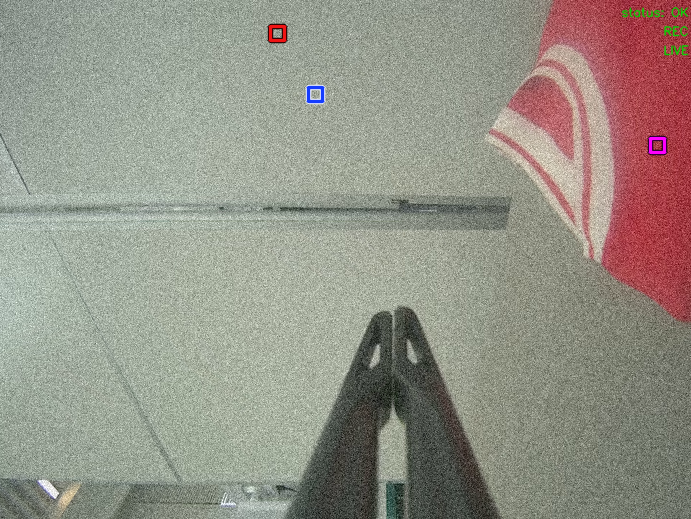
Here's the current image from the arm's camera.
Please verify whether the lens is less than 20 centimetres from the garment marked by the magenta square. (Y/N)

Y

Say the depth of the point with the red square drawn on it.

Somewhere near 63.6 centimetres.

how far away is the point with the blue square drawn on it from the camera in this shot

Close to 66.7 centimetres.

